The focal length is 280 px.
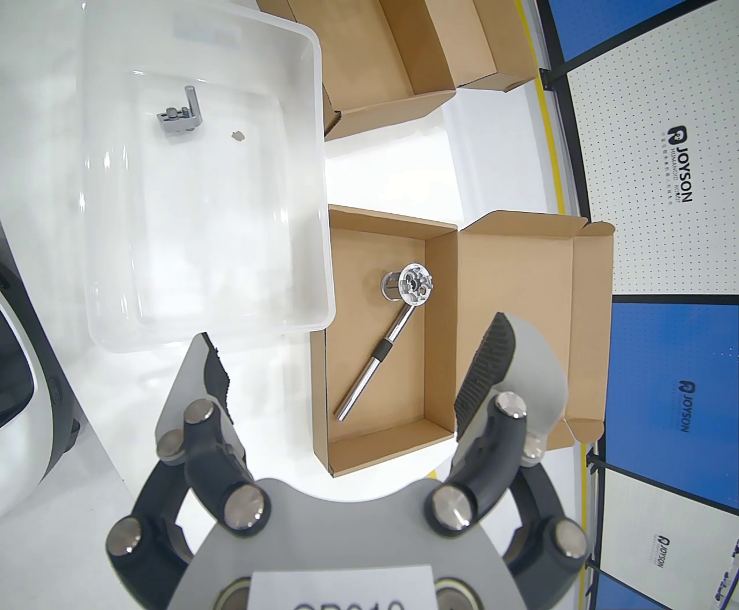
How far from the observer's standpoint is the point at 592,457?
2242 millimetres

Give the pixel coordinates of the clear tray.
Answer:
[321, 173]

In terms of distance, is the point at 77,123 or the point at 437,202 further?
the point at 437,202

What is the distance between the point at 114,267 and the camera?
26.8cm

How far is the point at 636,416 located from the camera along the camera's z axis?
1830 millimetres

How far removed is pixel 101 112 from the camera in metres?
0.256

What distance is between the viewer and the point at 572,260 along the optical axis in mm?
431

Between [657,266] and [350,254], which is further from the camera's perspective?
[657,266]

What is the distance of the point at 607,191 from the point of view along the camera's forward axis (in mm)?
1555

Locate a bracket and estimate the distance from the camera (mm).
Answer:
(180,114), 276 mm

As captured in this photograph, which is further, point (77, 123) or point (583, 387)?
point (583, 387)

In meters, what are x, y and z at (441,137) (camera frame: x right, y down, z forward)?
(0.145, -0.288, 0.469)

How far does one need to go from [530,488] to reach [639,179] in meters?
2.175

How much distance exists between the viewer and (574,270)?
0.433 m

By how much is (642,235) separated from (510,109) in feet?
3.531

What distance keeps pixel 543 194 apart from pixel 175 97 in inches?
81.88

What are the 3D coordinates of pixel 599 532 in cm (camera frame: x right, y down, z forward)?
(219.3, 208.1, 226.0)

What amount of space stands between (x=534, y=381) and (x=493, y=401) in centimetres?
1.5

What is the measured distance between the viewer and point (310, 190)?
0.295 m
